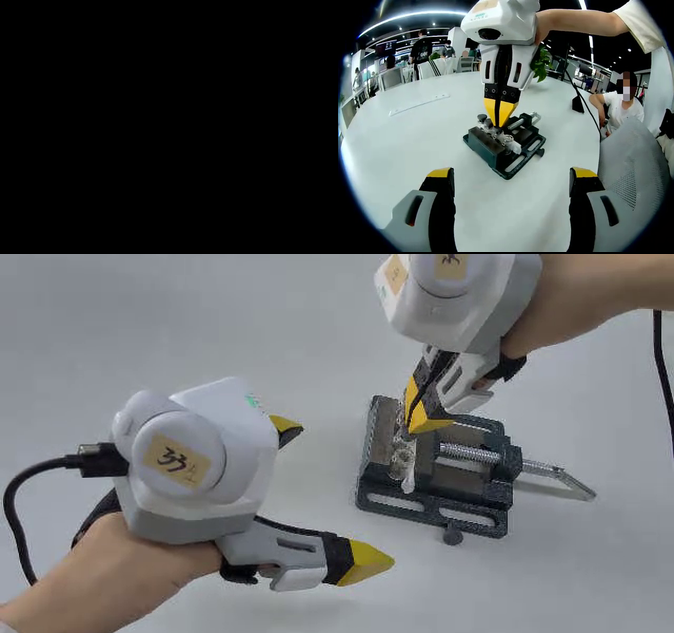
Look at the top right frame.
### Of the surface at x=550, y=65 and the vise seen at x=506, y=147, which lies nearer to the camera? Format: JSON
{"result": "vise seen at x=506, y=147"}

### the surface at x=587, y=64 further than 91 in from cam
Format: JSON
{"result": true}

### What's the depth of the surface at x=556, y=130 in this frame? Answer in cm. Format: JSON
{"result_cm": 33.2}

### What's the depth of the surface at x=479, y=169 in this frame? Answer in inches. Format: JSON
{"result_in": 7.1}

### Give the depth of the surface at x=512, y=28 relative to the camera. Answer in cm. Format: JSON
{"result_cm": 7.4}

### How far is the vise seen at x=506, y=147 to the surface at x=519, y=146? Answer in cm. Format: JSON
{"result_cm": 2.2}

